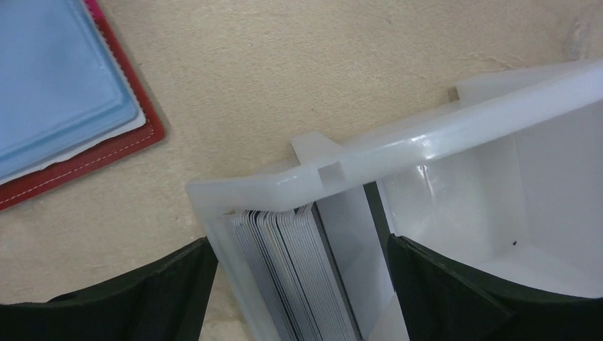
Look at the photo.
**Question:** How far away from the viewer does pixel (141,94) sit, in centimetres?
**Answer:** 14.4 cm

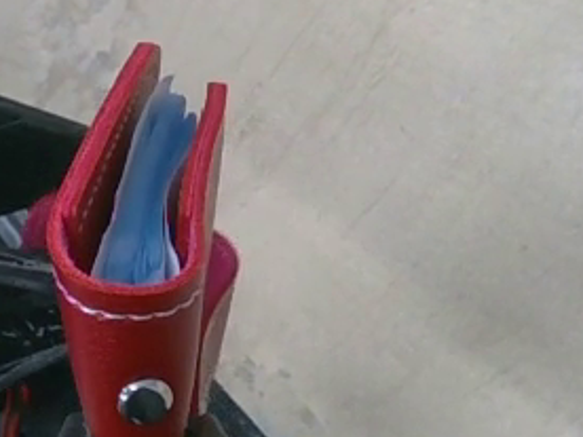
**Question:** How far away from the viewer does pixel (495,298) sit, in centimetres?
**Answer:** 27.9 cm

